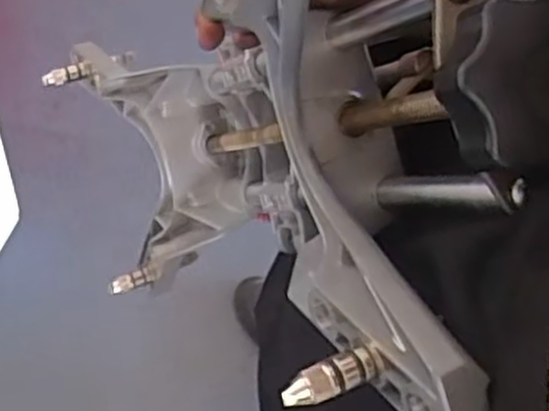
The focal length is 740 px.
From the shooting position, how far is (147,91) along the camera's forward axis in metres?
0.599

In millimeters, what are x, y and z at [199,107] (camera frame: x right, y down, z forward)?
(-60, -80, 592)

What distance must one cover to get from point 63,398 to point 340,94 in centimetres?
115.2

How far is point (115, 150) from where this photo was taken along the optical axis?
151.0 cm

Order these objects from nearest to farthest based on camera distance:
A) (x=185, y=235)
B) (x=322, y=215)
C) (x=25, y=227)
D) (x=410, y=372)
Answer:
(x=410, y=372) < (x=322, y=215) < (x=185, y=235) < (x=25, y=227)

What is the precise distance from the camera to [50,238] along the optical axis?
1.404 m

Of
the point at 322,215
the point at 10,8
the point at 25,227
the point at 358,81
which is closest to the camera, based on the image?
the point at 322,215

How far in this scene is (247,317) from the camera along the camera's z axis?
4.536ft

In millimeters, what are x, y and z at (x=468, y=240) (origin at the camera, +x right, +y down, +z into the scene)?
(82, 14, 337)

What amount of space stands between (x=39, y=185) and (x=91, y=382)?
1.279 ft

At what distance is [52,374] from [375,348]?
3.863 ft

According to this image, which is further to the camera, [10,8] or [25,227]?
[10,8]

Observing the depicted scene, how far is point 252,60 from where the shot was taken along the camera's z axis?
1.542 ft

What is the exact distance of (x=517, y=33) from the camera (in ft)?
0.879

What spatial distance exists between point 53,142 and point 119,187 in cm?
16.9

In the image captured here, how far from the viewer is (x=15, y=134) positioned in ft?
4.798

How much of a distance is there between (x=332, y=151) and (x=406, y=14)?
0.086 metres

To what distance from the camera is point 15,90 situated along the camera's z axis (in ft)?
6.012

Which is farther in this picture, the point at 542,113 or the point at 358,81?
the point at 358,81

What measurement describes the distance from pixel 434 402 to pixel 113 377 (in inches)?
47.79

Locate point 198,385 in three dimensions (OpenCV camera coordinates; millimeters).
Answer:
(-150, 348, 1465)

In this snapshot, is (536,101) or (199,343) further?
(199,343)

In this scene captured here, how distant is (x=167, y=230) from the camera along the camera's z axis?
61.8cm
